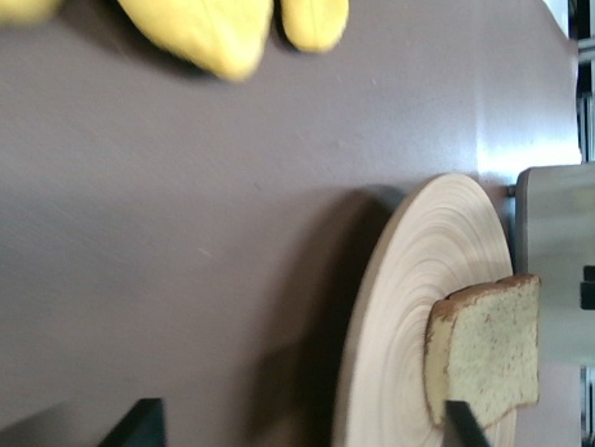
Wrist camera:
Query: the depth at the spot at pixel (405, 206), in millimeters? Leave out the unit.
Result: 250
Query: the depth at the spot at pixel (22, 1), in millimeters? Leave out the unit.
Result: 132
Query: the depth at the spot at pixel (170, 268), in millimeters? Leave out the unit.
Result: 187
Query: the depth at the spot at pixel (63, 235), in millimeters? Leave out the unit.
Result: 156
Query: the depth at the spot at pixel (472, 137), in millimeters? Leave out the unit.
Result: 482
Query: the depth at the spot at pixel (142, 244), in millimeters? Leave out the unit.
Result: 177
